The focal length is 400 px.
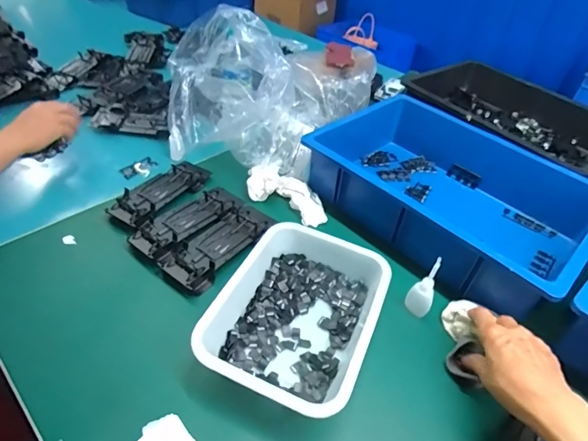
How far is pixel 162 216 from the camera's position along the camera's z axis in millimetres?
638

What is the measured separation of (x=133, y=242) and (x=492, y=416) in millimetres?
531

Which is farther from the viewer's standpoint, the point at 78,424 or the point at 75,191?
the point at 75,191

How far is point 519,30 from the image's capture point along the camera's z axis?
234.1 centimetres

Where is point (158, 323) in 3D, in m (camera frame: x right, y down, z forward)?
(-0.175, 0.133, 0.515)

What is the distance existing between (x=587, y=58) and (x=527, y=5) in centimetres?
46.2

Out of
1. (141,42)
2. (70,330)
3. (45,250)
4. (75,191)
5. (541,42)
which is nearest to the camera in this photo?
(70,330)

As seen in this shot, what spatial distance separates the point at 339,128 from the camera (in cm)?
73.0

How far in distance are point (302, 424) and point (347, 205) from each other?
369mm

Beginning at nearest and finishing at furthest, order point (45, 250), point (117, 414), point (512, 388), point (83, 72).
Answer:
point (512, 388), point (117, 414), point (45, 250), point (83, 72)

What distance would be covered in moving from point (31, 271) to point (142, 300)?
6.47 inches

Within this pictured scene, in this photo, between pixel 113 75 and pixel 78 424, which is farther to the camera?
pixel 113 75

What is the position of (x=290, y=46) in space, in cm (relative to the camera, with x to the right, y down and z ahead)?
(-1.2, -56.5, 128.7)

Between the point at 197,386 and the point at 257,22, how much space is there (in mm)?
528

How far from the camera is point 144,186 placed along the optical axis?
68.6 cm

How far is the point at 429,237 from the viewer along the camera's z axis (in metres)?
0.593

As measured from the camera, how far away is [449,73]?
1.121 m

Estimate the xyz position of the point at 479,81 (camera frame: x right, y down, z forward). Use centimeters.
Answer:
(50.9, -38.1, 108.6)

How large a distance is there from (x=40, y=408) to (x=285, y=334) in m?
0.281

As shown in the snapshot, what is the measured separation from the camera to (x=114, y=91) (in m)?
0.931

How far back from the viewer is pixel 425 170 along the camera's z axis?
82.9 centimetres

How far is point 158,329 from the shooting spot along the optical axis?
1.671ft

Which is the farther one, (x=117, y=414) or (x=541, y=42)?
(x=541, y=42)
